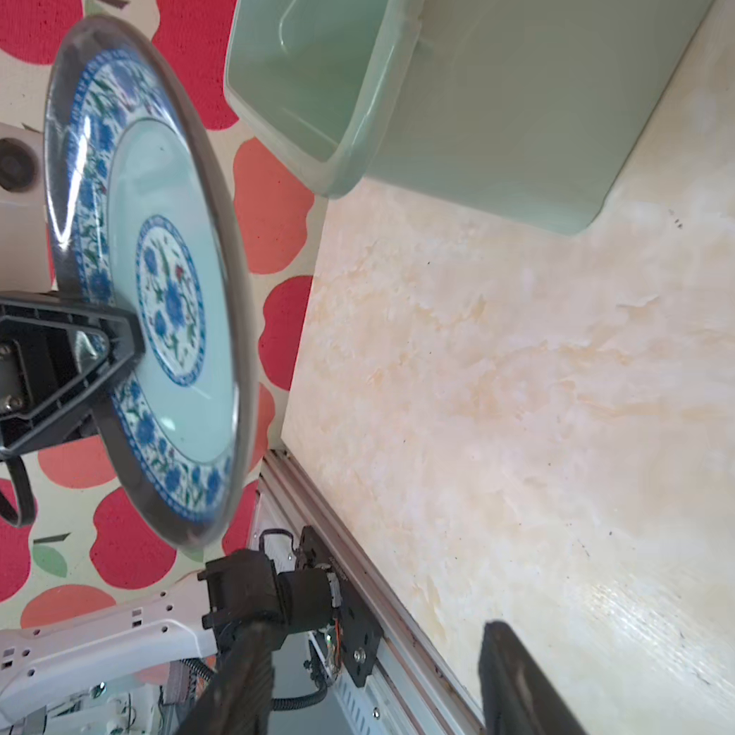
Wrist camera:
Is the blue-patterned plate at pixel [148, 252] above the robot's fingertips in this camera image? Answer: Yes.
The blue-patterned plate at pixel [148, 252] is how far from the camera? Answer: 0.162 meters.
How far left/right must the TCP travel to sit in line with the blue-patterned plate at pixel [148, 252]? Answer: Left 0.075 meters.
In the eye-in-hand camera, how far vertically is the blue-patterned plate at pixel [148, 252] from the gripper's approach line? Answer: Up 0.051 meters.
